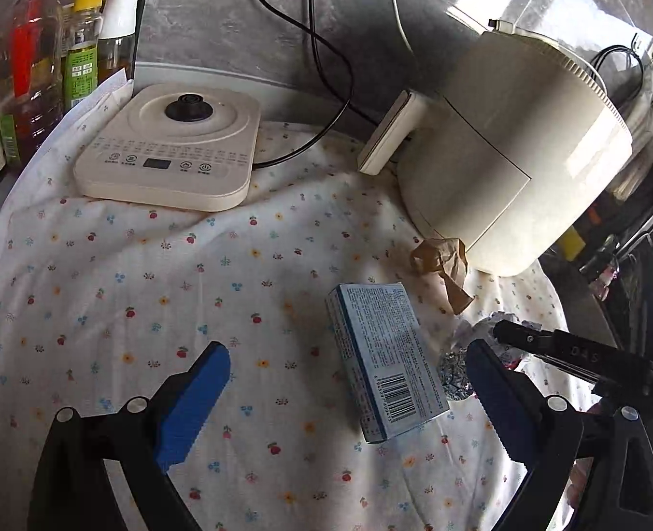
1. I'd like the distance from the camera to the point at 574,404. Give it in inches.
9.1 inches.
2. Is the camera more than 6 inches away from the point at 544,231? Reply YES or NO.
YES.
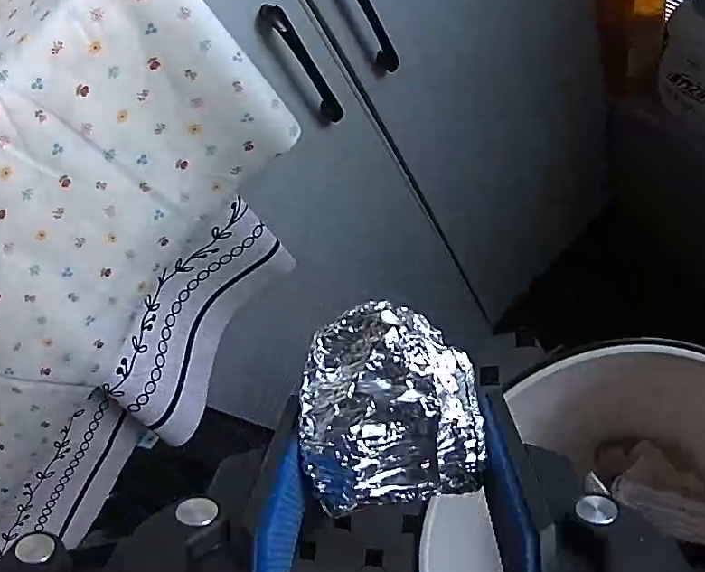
3. I'd like the distance from the camera to the point at 365,416. Give it in inches.
3.9 inches.
4. Is the camera more than 6.7 inches away from the point at 195,183? Reply YES or NO.
YES.
